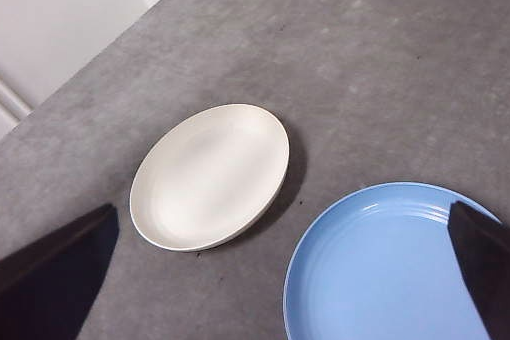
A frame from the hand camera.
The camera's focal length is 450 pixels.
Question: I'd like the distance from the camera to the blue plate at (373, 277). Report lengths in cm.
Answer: 39.7 centimetres

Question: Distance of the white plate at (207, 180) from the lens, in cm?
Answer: 54.2 centimetres

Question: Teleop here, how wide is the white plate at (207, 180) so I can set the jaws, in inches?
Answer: 7.9 inches

